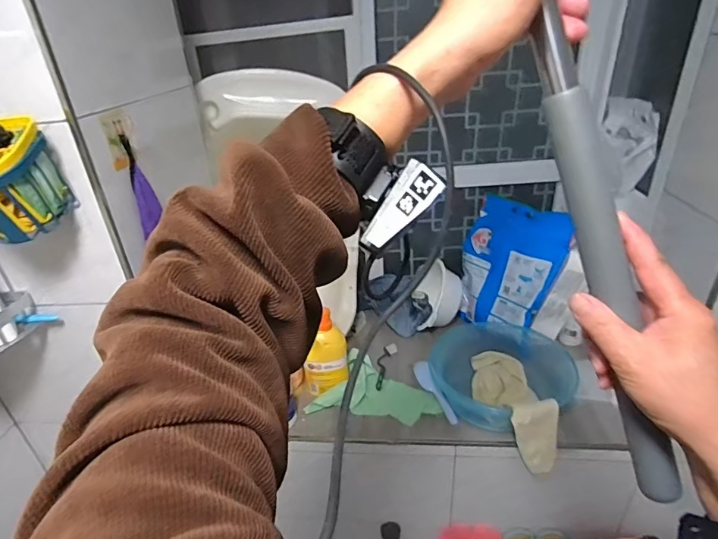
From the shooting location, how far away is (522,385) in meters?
1.223

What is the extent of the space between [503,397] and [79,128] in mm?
1120

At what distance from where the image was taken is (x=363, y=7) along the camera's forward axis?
1.381m

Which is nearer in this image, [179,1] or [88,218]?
[88,218]

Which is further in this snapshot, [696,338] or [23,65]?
[23,65]

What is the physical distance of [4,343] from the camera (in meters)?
0.717

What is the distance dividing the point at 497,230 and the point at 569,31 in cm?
126.0

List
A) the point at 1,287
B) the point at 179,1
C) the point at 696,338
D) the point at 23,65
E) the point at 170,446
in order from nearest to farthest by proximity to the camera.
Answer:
the point at 170,446 → the point at 696,338 → the point at 23,65 → the point at 1,287 → the point at 179,1

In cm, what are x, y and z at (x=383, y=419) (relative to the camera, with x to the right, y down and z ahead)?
(6.6, 43.1, 124.8)

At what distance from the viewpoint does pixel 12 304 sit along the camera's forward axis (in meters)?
0.751

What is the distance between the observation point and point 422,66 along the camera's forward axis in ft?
0.964

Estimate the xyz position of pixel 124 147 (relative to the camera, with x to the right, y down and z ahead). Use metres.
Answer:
(-0.396, -0.202, 0.739)

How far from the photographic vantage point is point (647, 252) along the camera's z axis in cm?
33.1

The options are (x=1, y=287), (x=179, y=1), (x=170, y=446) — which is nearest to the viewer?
(x=170, y=446)

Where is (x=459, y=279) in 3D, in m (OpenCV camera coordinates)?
(0.345, 0.043, 1.584)

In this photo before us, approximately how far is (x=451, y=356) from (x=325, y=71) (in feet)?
3.844

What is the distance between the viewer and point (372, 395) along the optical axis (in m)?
1.306

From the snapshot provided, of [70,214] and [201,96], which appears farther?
[201,96]

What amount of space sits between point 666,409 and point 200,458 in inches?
11.90

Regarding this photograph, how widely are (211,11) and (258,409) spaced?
1.656 m

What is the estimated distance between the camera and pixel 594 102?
1.437m

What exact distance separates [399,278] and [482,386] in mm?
594

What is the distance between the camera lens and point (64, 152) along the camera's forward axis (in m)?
0.647
